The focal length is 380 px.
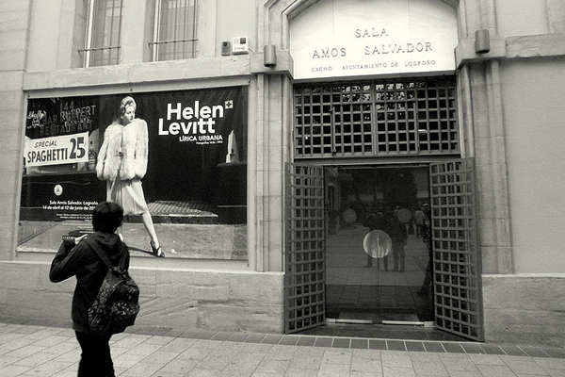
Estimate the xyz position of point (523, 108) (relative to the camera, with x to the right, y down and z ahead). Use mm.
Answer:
(3558, -1177, 5633)

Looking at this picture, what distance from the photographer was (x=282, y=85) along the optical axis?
6242 millimetres

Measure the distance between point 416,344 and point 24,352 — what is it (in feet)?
17.3

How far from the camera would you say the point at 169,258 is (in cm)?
636

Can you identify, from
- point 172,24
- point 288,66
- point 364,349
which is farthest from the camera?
point 172,24

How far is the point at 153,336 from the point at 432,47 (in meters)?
6.27

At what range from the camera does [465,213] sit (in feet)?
18.1

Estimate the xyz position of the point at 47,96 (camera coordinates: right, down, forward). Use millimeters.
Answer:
(-4375, -1710, 7094)

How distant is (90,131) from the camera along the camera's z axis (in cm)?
682

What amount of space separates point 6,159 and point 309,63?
580 cm

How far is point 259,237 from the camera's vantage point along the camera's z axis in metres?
6.04

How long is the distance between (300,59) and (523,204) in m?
4.10

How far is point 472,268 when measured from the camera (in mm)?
5492

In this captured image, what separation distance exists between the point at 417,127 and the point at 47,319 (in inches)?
275

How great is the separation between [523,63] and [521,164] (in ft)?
5.03

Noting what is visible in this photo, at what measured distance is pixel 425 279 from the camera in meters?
6.36

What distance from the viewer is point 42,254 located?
22.5 feet

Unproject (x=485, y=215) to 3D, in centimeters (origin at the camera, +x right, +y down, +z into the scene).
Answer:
(295, 39, 555)

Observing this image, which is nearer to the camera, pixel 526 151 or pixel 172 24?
pixel 526 151

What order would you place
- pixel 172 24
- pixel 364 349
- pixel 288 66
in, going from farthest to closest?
1. pixel 172 24
2. pixel 288 66
3. pixel 364 349

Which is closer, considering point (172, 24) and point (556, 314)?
point (556, 314)

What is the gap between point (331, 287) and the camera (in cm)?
661

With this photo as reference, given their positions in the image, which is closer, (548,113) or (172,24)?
(548,113)
